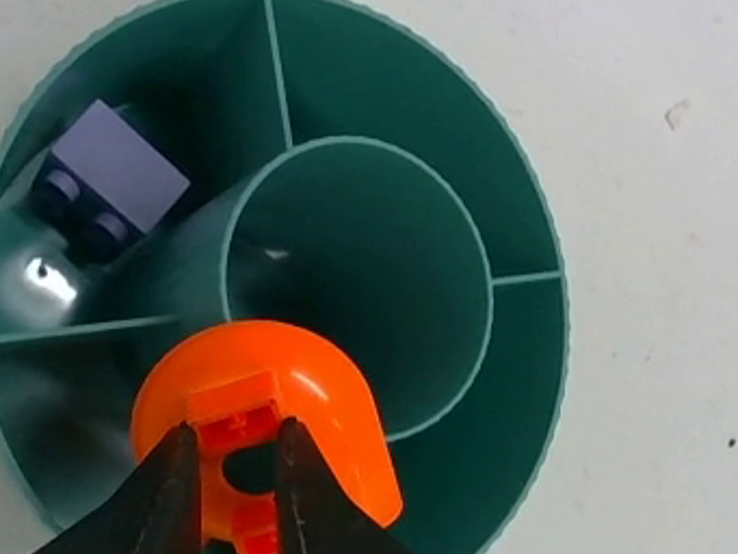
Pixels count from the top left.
**If the lilac studded brick at (111,176) tows the central round cup behind it, which way is the pair heading in the image, left or right?**
left

**With the camera turned upside down around its lens axis, which side of the lilac studded brick at (111,176) would the central round cup be on, right or left?**
left

